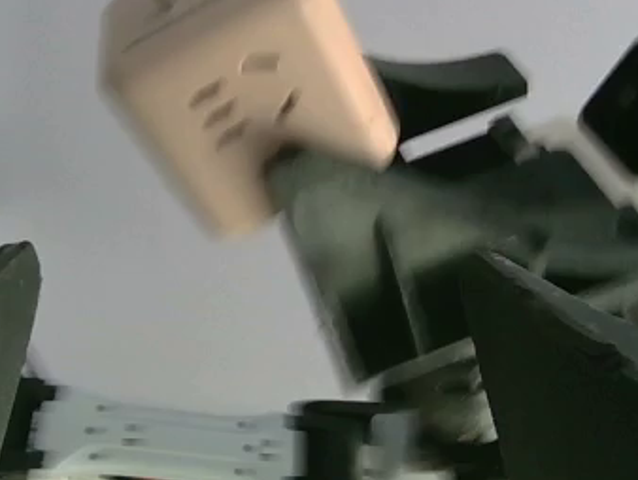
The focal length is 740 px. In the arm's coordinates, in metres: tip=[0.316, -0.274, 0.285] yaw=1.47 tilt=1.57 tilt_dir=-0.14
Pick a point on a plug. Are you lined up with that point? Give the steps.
Plug: at (242, 76)
Where the gripper would land if lowered straight down: left of the image
Error right in the image ≈ 0.011 m
Error up in the image ≈ -0.041 m
Image right, in the arm's axes = (cos(yaw), sin(yaw)) = (cos(1.47), sin(1.47)) = (0.101, 0.995)
Image up, in the arm's axes = (-sin(yaw), cos(yaw)) = (-0.995, 0.101)
Move = error right × image right + error up × image up = 0.011 × (0.101, 0.995) + (-0.041) × (-0.995, 0.101) = (0.042, 0.007) m
New position = tip + move = (0.316, -0.274) + (0.042, 0.007) = (0.358, -0.267) m
Distance to move = √(0.042² + 0.007²) = 0.043 m
Lined up (within 0.02 m)? 0.043 ≥ 0.02, so no
